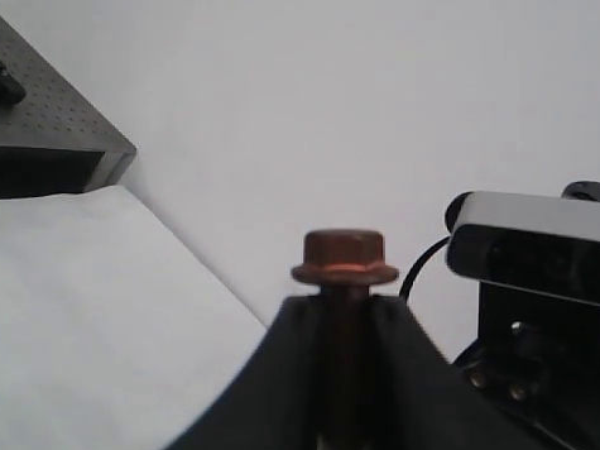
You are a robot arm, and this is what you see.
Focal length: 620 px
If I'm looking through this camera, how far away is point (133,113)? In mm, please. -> 906 millimeters
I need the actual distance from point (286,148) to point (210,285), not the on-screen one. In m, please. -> 0.208 meters
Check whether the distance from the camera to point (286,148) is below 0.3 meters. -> nope
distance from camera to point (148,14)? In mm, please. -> 877 millimeters
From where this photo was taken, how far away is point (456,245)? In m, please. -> 0.203 meters
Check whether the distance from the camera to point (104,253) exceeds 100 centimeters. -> nope
